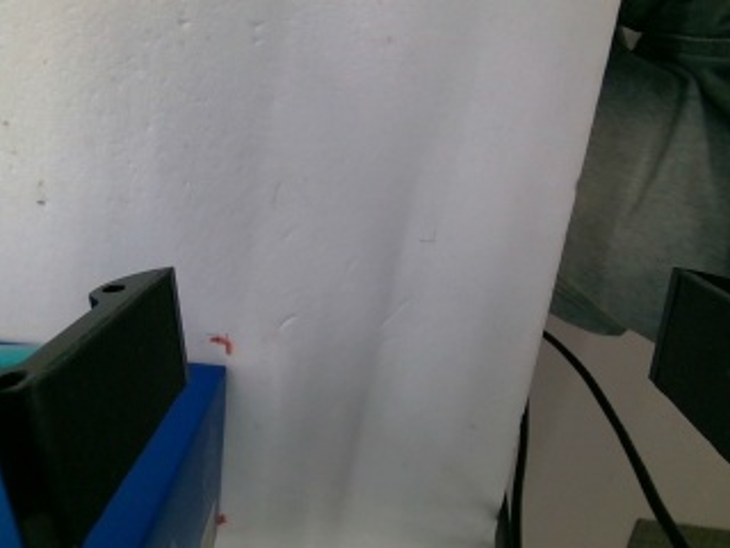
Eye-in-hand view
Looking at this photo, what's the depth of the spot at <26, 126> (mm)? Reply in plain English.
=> The distance from the camera to the spot at <26, 126> is 194 mm.
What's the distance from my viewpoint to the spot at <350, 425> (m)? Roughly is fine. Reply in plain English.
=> Along the camera's viewing axis, the spot at <350, 425> is 0.24 m out.
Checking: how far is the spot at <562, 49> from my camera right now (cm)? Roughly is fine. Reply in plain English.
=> Relative to the camera, the spot at <562, 49> sits at a depth of 20 cm.
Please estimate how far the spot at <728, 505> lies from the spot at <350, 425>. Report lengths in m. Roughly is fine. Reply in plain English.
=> The spot at <728, 505> and the spot at <350, 425> sit about 1.22 m from each other.
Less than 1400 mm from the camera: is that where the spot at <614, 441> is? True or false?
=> true
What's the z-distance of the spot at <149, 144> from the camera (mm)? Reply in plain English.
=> The spot at <149, 144> lies at roughly 198 mm from the camera.
